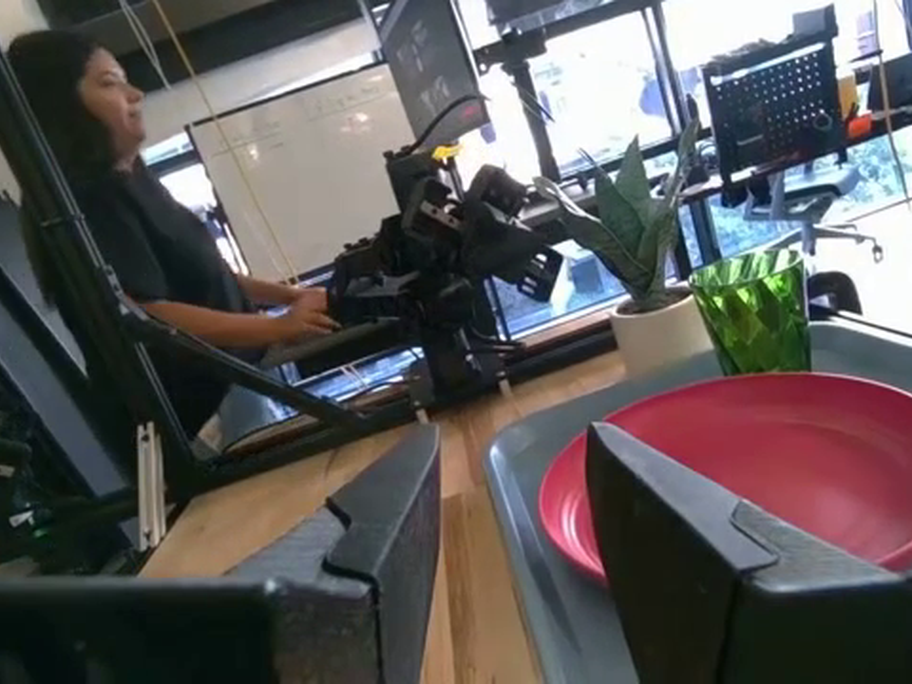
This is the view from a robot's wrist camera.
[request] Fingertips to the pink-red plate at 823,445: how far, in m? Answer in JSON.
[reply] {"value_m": 0.397}
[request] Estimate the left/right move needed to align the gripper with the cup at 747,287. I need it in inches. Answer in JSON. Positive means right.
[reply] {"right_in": 8.3}
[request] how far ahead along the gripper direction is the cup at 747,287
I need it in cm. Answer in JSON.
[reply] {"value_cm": 37.1}
